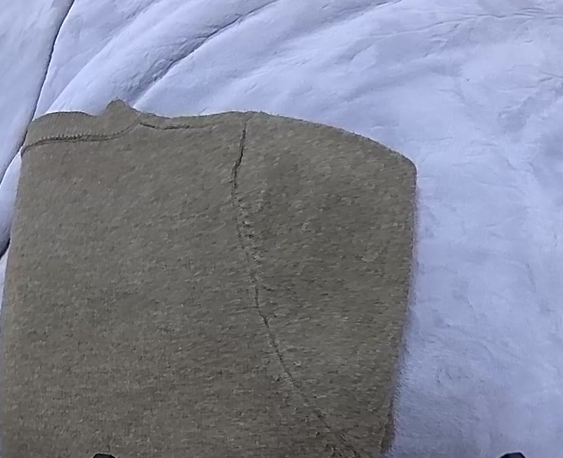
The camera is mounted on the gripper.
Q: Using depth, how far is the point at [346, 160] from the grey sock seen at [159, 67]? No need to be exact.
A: not in the image
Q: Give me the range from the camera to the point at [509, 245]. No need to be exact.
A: 8 inches
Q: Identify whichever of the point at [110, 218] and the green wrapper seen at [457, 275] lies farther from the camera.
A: green wrapper not visible
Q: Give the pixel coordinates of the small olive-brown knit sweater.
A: [205, 333]
